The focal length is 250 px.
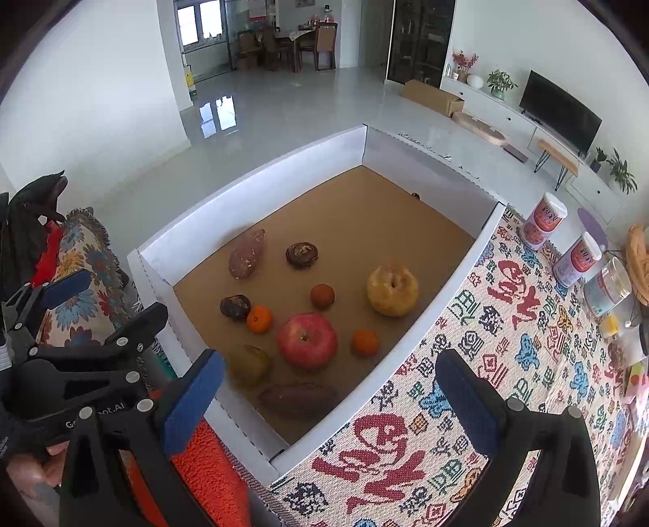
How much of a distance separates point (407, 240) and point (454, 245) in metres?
0.087

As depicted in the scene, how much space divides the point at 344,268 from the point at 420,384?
191mm

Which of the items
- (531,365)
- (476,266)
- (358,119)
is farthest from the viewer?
(358,119)

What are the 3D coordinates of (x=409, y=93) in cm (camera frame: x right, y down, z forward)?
(90.4, -205.3, 209.4)

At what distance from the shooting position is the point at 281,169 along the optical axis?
357 millimetres

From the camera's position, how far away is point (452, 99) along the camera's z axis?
1794 mm

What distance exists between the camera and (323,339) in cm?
24.9

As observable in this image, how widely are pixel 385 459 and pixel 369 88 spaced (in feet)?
10.885

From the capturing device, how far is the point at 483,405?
66 mm

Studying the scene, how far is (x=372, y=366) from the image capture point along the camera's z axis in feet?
0.941

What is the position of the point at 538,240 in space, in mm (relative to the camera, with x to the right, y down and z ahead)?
(429, -78, 372)

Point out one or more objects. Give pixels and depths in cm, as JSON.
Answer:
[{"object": "small orange", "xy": [365, 343], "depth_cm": 28.2}, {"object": "patterned cloth", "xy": [507, 345], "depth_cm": 29.9}, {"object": "pear", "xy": [248, 364], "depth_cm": 25.1}, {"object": "box", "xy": [308, 170], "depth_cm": 40.5}]

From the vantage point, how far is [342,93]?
219.2 centimetres

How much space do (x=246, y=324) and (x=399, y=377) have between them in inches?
8.10

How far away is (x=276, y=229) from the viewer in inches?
15.58

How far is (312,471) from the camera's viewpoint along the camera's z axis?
222 mm

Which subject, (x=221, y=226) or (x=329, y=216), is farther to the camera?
(x=329, y=216)

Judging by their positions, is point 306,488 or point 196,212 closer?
point 306,488
